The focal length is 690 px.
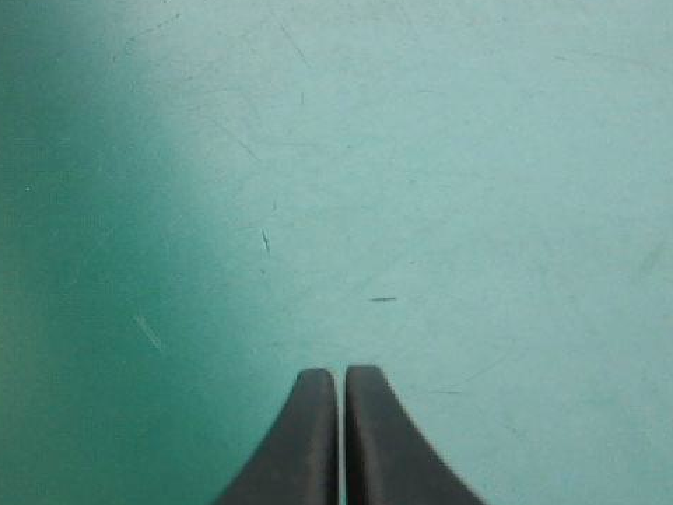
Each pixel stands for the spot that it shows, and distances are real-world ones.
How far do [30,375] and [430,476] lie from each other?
21.3 centimetres

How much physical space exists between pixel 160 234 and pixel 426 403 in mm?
123

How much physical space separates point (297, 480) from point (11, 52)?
304 mm

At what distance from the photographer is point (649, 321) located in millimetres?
255

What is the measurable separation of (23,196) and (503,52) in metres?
0.22

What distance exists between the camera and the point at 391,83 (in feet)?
1.00

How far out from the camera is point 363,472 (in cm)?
8.6

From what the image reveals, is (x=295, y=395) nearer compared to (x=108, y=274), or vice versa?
(x=295, y=395)

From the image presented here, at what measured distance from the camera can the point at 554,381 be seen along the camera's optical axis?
247mm

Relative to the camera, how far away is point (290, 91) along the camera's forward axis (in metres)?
0.31

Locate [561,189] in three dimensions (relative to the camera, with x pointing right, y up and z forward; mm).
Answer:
(91, 25, 279)

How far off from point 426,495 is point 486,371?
0.18 metres

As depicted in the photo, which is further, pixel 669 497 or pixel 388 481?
pixel 669 497

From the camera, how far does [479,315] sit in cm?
25.8

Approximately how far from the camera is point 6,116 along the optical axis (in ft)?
1.00

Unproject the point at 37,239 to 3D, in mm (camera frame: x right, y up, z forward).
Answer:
(-120, 5, 279)

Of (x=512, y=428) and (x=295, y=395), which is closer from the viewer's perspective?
(x=295, y=395)

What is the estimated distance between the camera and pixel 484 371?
250 mm

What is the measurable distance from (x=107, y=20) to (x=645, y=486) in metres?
0.30

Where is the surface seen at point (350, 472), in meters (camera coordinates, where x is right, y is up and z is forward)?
(0.002, -0.032, 0.101)

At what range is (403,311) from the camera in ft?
0.85
